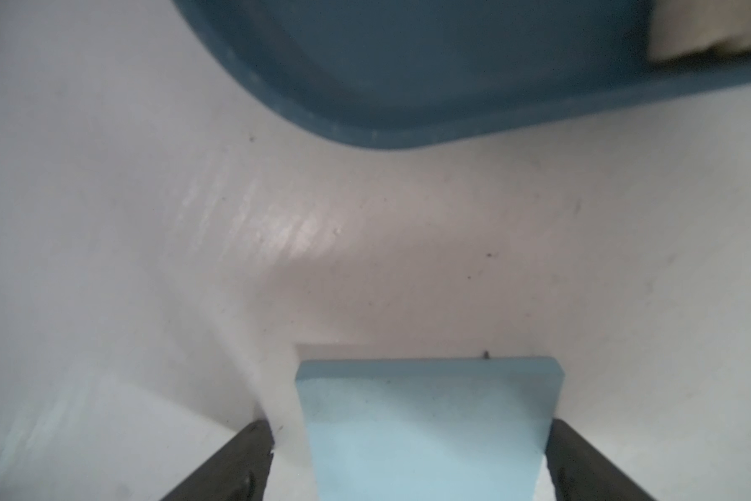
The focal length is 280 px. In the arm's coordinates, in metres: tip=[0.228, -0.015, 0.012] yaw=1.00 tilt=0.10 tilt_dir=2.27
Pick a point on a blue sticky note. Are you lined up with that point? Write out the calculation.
Blue sticky note: at (427, 389)
Going straight down, the gripper lands at: (395, 428)
Offset right in the picture: about 0.011 m
Offset up in the picture: about 0.019 m
Picture right, in the arm's axes = (cos(yaw), sin(yaw)) = (cos(1.00), sin(1.00)) = (0.540, 0.841)
Picture up, in the arm's axes = (-sin(yaw), cos(yaw)) = (-0.841, 0.540)
Move = offset right * picture right + offset up * picture up = 0.011 * (0.540, 0.841) + 0.019 * (-0.841, 0.540) = (-0.010, 0.020) m
Target = tip + move = (0.228, -0.015) + (-0.010, 0.020) = (0.218, 0.005) m
Distance to move = sqrt((-0.010)^2 + 0.020^2) = 0.022 m
Lined up (within 0.02 m)? 0.022 >= 0.02, so no
